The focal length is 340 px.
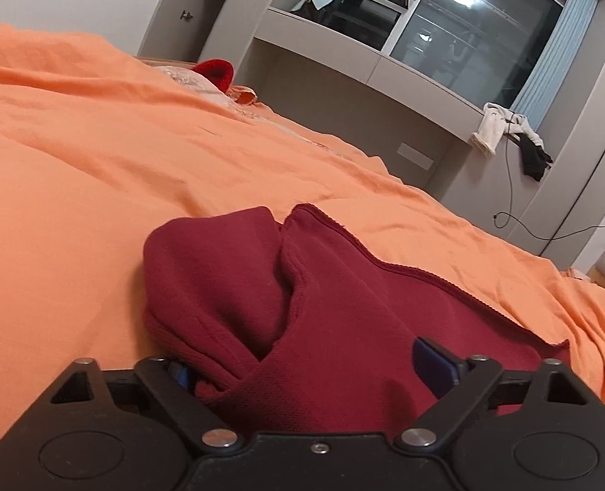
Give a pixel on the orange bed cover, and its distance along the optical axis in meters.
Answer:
(89, 173), 0.228 meters

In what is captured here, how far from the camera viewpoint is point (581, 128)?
1.398m

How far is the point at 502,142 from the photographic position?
5.128 ft

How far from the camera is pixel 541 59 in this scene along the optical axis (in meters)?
1.658

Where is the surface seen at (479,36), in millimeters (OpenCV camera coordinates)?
(1365, -1696, 2056)

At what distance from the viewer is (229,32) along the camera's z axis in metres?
1.678

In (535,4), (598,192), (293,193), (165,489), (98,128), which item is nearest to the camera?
(165,489)

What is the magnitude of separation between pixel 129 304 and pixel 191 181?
0.170 meters

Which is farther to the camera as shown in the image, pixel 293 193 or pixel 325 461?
pixel 293 193

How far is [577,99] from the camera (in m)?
1.433

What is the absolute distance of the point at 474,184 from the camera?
1693 mm

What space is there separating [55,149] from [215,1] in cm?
231.2

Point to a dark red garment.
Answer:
[339, 309]

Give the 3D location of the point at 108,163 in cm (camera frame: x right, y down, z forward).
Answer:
(-16.4, -7.0, 24.7)

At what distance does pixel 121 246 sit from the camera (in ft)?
0.581

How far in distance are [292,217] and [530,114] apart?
92.48 inches

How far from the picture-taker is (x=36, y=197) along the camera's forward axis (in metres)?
0.166

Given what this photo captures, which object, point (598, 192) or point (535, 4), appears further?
point (535, 4)

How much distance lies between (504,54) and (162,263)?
299.3 cm
